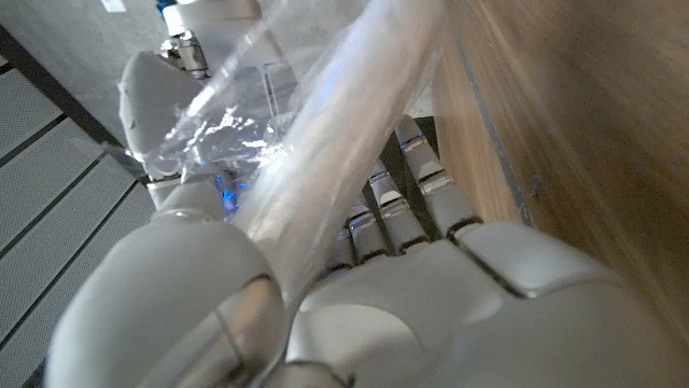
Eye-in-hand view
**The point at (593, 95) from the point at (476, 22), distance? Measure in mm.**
315 millimeters.

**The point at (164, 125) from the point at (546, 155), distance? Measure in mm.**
299 millimeters.

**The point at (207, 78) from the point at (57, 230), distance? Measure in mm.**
1430 millimeters.

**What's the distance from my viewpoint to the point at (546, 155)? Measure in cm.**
21.6 centimeters.

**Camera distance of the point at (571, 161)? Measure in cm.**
18.8 centimeters.

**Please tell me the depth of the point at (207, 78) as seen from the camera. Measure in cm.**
15.8 centimeters.

